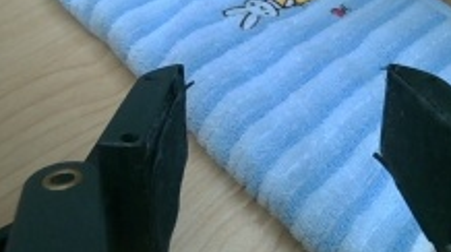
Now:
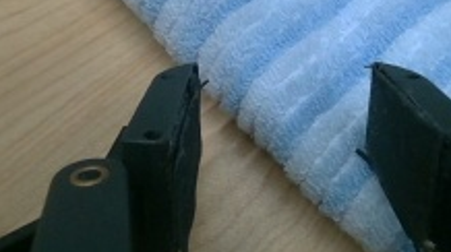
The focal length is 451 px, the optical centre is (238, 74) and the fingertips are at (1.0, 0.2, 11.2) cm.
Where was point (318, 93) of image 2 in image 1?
[309, 179]
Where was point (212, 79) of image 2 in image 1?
[238, 171]
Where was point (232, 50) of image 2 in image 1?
[252, 152]
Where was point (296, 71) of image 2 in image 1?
[295, 164]
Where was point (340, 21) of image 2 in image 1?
[324, 128]
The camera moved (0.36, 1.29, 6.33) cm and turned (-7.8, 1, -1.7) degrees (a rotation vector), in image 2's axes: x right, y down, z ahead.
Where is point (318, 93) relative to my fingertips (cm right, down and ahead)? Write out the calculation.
Same point in image 1: (309, 179)
Lens distortion: small
Corrected for the turn = (309, 179) rotated by (7.8, -1, 1.7) degrees = (297, 118)
Parallax in y = 118 − 93 = 25 px
Pixels from centre = 118 − 74 = 44 px
Depth = (focal length × move down − pixels from centre × move ahead) / parallax = (451 × 1.29 − 44 × 6.33) / 25 = (581.79 − 278.52) / 25 = 303.27 / 25 = 12.1 cm
Right of the camera = (x − centre x) × depth / focal length = (318 − 238) × 12.1 / 451 = 2.1 cm
Down from the camera = (y − centre y) × depth / focal length = (93 − 74) × 12.1 / 451 = 0.5 cm
Offset = (right, down, depth) − fingertips = (2.1, 0.5, 12.1) − (1.0, 0.2, 11.2) = (1.1, 0.3, 0.9) cm
Between the fingers? maybe
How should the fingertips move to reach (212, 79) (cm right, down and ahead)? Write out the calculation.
Same point in image 1: (238, 171)
Lens distortion: small
Corrected for the turn = (238, 171) rotated by (7.8, -1, 1.7) degrees = (228, 108)
Parallax in y = 108 − 79 = 29 px
Pixels from centre = 108 − 74 = 34 px
Depth = (focal length × move down − pixels from centre × move ahead) / parallax = (451 × 1.29 − 34 × 6.33) / 29 = (581.79 − 215.22) / 29 = 366.57 / 29 = 12.6 cm
Right of the camera = (x − centre x) × depth / focal length = (212 − 238) × 12.6 / 451 = -0.7 cm
Down from the camera = (y − centre y) × depth / focal length = (79 − 74) × 12.6 / 451 = 0.1 cm
Offset = (right, down, depth) − fingertips = (-0.7, 0.1, 12.6) − (1.0, 0.2, 11.2) = (-1.7, -0.1, 1.4) cm
Between the fingers? maybe
